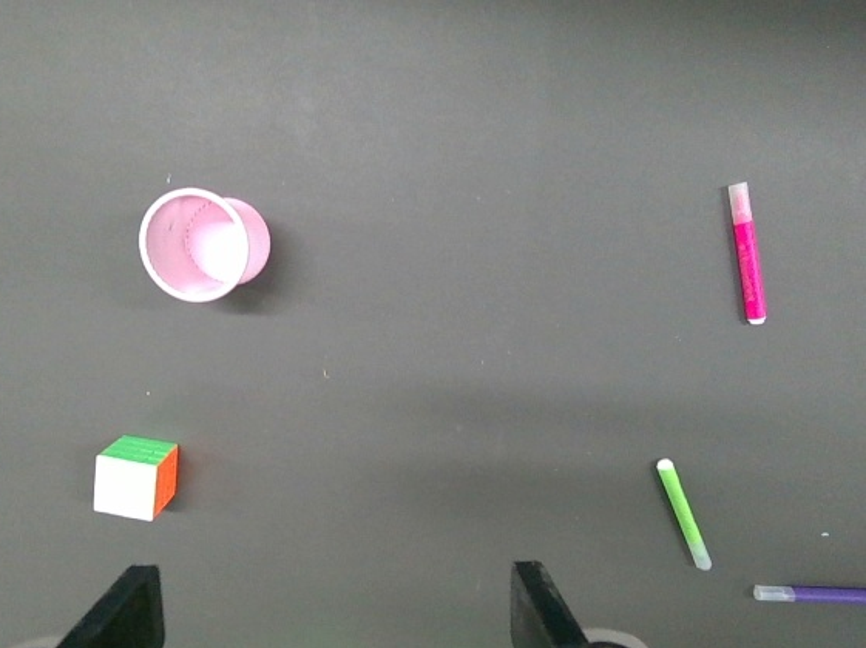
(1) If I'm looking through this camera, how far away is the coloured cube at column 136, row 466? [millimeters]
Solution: Approx. 579 mm.
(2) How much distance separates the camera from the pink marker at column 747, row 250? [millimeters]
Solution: Approx. 547 mm.
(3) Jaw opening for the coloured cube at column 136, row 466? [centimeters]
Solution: Approx. 7.9 cm.
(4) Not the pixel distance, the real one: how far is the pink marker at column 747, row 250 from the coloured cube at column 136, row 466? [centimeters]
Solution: Approx. 61.1 cm.
